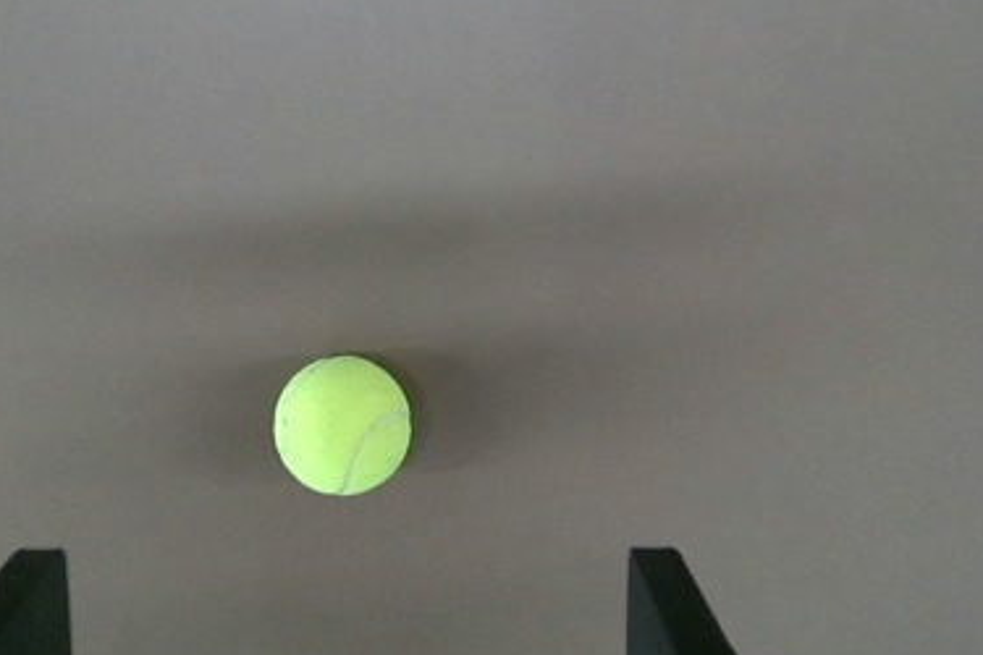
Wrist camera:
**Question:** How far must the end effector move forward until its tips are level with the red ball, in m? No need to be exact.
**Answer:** This image doesn't seem to have a red ball in it.

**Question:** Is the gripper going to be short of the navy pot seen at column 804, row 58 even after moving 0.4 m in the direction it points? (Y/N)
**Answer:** There isn't a navy pot in this view.

**Question:** Give a pixel on a ball, and its distance along the optical axis in m.
**Answer:** column 344, row 425, 0.47 m

